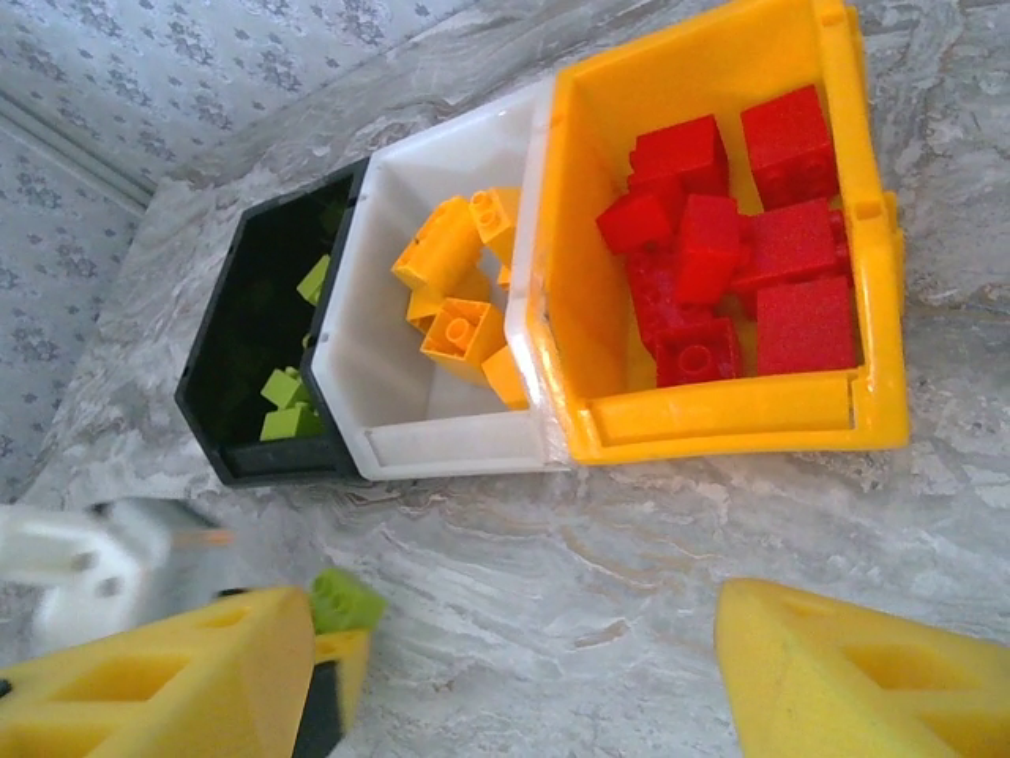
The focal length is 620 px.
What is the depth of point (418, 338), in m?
0.357
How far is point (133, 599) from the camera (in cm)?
18.2
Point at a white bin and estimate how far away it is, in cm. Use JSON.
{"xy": [450, 433], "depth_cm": 28.2}
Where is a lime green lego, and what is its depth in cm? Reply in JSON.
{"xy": [344, 607], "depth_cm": 28.6}
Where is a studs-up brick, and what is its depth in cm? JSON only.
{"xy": [786, 133], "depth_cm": 26.2}
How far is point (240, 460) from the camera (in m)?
0.369
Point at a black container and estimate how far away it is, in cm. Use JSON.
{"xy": [258, 319], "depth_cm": 40.9}
